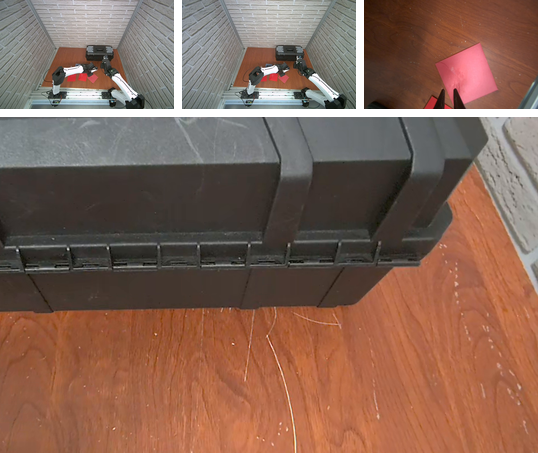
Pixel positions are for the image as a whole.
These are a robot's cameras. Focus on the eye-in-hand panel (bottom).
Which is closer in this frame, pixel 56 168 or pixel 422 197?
pixel 56 168

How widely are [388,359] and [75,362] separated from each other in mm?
266

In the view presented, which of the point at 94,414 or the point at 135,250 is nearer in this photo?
the point at 135,250

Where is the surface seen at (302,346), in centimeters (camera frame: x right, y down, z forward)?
(2.4, 4.9, 34.4)

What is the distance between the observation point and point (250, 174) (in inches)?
8.30

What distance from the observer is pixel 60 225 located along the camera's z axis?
0.21 meters

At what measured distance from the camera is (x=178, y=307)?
335mm

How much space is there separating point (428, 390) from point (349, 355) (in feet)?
0.21

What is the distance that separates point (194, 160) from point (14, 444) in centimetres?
24.0

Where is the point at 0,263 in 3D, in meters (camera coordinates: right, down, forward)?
(-0.174, -0.014, 0.219)

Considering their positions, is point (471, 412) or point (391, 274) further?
point (391, 274)

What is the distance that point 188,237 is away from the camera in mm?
240

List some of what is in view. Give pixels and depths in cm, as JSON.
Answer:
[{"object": "toolbox", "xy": [121, 174], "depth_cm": 19.5}]

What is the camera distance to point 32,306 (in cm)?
29.3

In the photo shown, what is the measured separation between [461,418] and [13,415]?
356mm

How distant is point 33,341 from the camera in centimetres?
29.6

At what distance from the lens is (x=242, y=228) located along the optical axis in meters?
0.24

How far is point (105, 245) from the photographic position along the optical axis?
0.747ft
